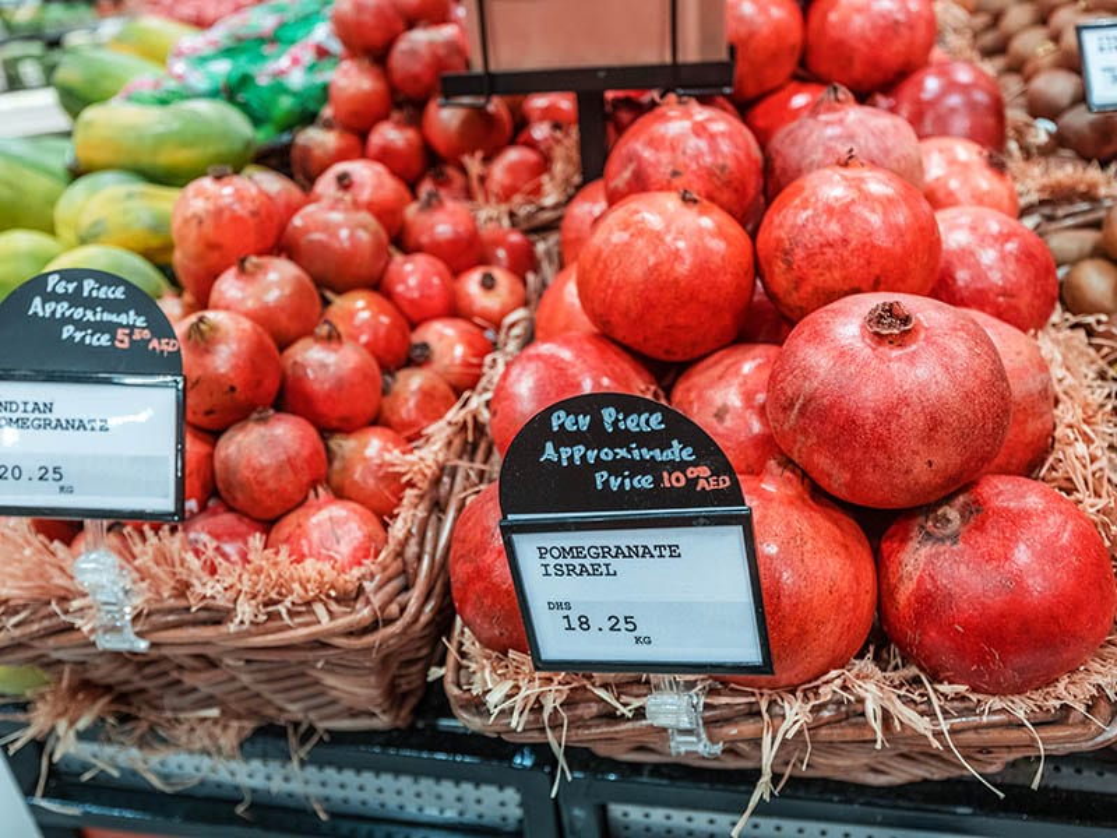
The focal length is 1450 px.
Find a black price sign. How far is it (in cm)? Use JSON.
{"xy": [631, 544], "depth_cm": 61.7}
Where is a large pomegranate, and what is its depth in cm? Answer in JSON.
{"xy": [888, 400], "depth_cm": 65.6}
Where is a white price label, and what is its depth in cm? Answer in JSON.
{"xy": [638, 598], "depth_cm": 63.0}
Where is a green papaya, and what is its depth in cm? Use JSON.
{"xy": [164, 138], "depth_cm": 118.4}
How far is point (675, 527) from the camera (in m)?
0.607
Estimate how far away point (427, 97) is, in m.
1.309
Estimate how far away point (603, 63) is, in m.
1.035
